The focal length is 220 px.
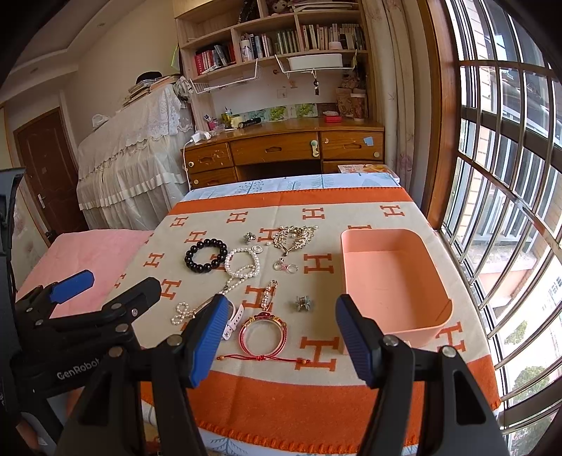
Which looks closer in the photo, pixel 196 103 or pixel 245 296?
pixel 245 296

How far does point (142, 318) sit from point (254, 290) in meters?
0.203

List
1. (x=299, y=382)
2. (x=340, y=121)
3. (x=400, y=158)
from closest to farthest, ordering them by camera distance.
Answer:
(x=299, y=382), (x=400, y=158), (x=340, y=121)

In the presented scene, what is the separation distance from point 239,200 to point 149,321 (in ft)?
1.227

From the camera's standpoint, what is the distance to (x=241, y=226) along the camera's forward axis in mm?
454

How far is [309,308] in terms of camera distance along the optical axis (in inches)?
10.68

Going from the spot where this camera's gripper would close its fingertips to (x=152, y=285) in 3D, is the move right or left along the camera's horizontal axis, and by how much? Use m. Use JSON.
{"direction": "left", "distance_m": 0.090}

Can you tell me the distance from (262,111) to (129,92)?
1.143 m

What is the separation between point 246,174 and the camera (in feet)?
4.041

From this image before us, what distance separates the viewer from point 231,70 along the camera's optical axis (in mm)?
1052

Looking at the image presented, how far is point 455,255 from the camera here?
68.6cm

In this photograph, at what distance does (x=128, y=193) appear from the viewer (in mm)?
1286

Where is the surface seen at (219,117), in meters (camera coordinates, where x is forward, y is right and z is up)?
(1.429, -0.490, 0.972)

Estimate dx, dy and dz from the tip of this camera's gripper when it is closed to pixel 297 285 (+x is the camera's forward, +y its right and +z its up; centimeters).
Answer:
(18.1, 2.2, -2.7)

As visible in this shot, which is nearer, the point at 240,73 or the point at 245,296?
the point at 245,296

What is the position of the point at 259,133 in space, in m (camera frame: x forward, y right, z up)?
(1.038, -0.118, 0.575)

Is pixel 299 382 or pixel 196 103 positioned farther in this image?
pixel 196 103

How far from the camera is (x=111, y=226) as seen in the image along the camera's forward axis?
4.866ft

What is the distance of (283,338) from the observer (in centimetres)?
24.4

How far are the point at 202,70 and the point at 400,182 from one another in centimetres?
152.3

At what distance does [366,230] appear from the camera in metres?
0.310

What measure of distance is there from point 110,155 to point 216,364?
73.35 inches

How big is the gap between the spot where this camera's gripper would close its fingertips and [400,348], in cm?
7.7

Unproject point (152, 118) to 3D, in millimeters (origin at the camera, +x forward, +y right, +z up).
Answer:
(1096, -886, 845)

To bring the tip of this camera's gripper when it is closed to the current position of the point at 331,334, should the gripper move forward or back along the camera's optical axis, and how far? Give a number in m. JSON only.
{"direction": "forward", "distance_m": 0.110}

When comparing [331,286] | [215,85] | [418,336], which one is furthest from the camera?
[215,85]

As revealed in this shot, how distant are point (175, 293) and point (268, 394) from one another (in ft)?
0.757
